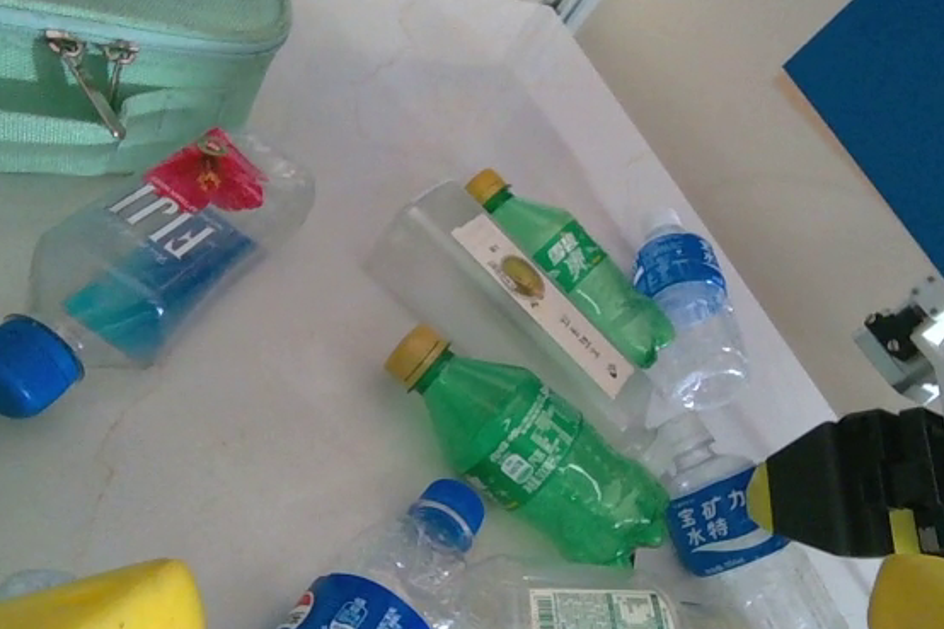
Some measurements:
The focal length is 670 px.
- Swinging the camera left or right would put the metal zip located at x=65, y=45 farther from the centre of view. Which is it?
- Right.
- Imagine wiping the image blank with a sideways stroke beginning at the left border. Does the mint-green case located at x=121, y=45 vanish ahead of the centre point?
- Yes.
